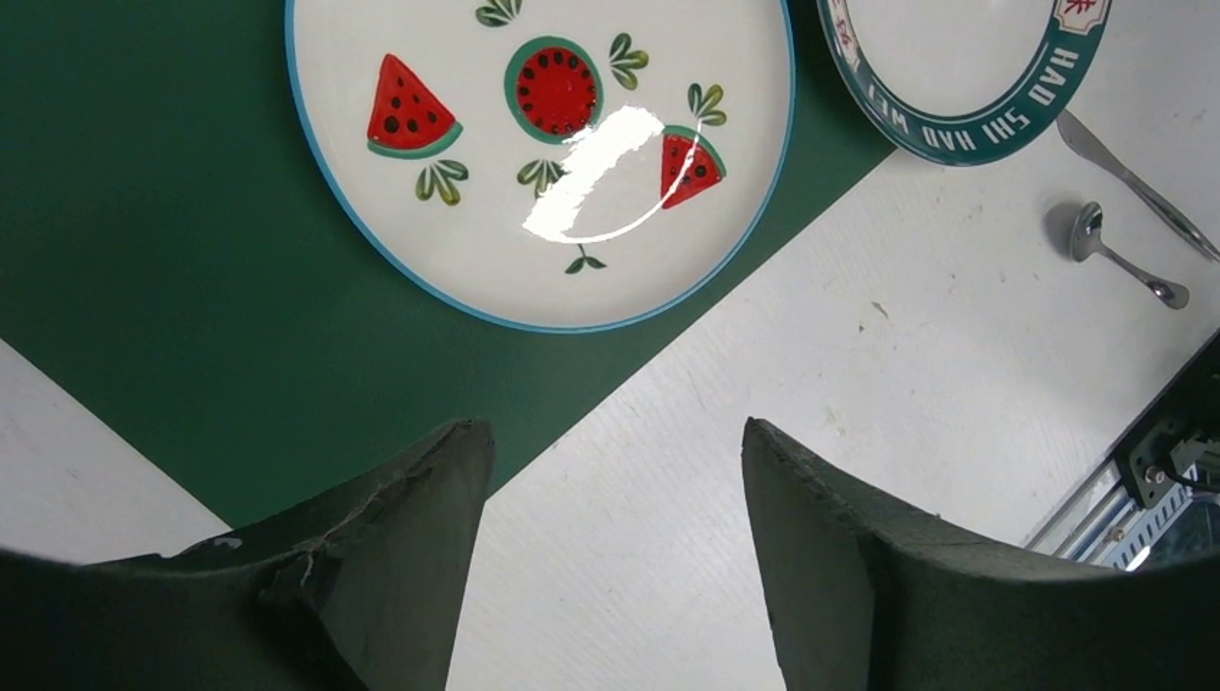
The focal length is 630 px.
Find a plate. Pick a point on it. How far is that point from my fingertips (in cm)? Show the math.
Where the fingertips would meet: at (612, 427), depth ≈ 14.9 cm
Plate: at (548, 136), depth ≈ 26.0 cm
Ahead = object depth - fingertip depth = 26.0 - 14.9 = 11.1 cm
Right of the fingertips ≈ -2.8 cm
Down from the fingertips ≈ -10.8 cm
Straight-line distance = √(ahead² + right² + down²) = √(11.1² + (-2.8)² + (-10.8)²) = 15.7 cm
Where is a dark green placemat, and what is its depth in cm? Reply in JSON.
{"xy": [205, 303], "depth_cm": 23.4}
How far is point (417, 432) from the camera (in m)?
0.274
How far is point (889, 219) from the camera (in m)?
0.346
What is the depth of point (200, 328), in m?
0.236
